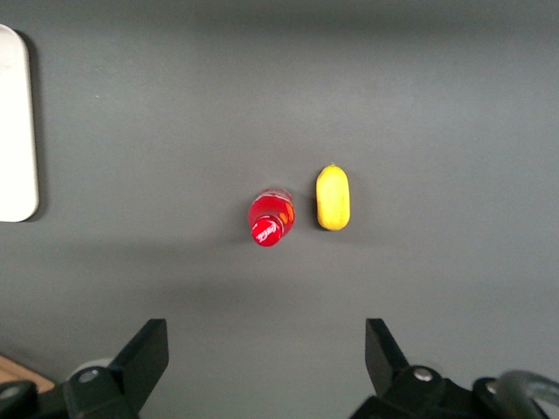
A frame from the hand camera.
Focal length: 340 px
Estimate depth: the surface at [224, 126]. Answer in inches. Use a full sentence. In this image, the depth of the surface at [224, 126] is roughly 18.5 inches.
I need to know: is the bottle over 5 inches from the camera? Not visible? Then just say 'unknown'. yes
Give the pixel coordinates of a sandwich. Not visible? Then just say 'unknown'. unknown
